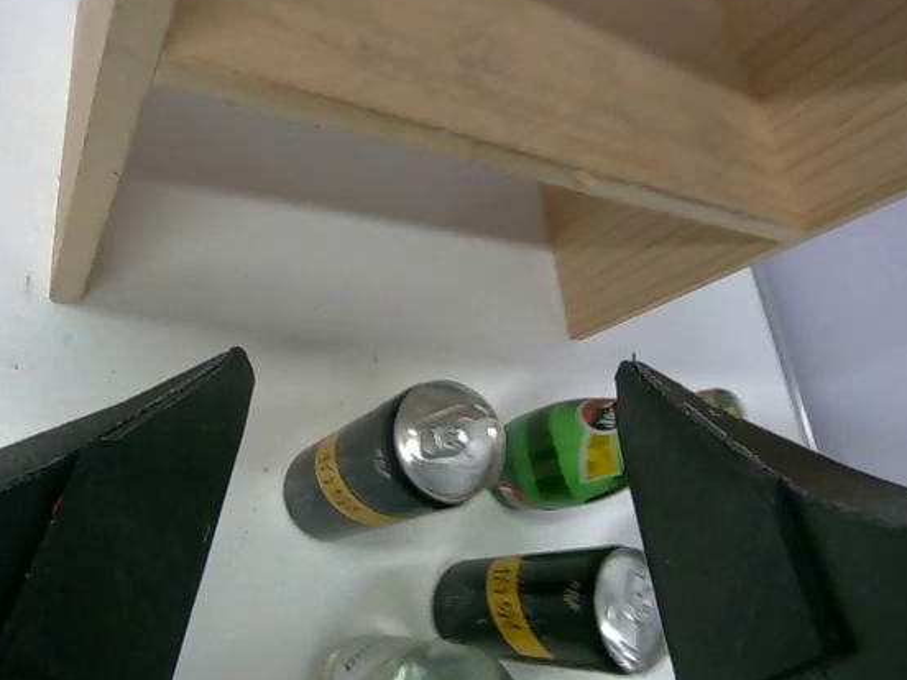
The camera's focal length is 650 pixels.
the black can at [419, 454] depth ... 27 cm
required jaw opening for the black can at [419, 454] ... 5 cm
